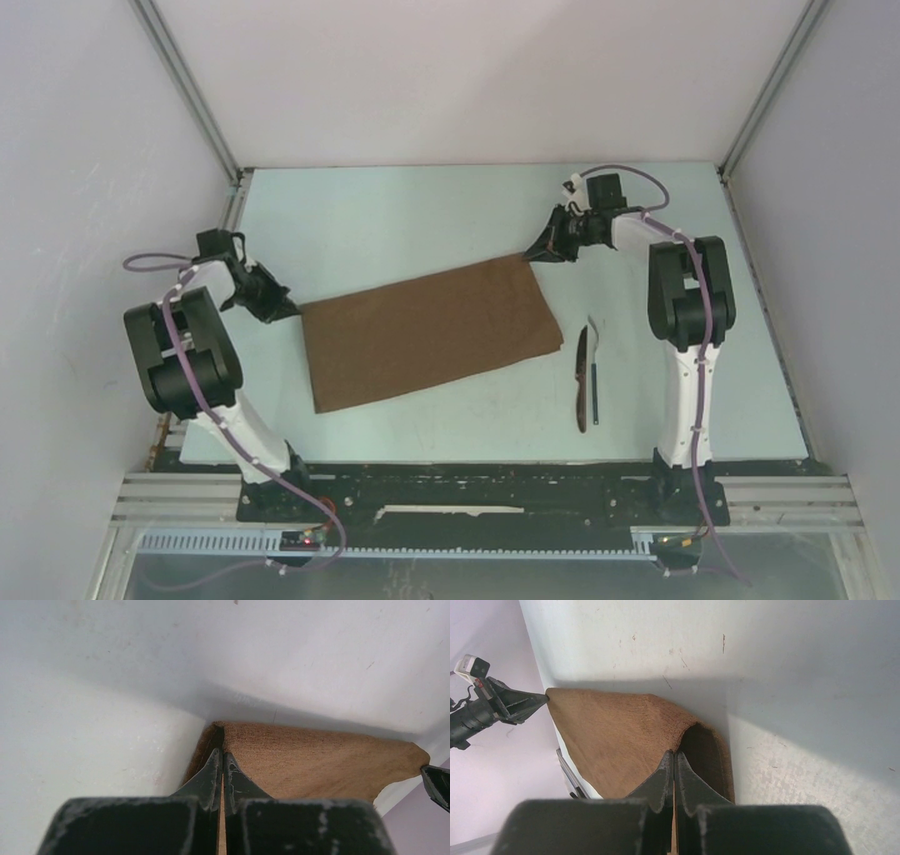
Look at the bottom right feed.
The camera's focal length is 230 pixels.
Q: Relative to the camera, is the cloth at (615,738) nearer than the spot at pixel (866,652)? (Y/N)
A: N
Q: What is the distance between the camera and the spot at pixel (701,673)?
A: About 15.8 cm
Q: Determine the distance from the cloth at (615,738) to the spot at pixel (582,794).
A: About 47.2 cm
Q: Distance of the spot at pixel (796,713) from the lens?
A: About 11.6 cm
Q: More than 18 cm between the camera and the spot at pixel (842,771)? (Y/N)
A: N
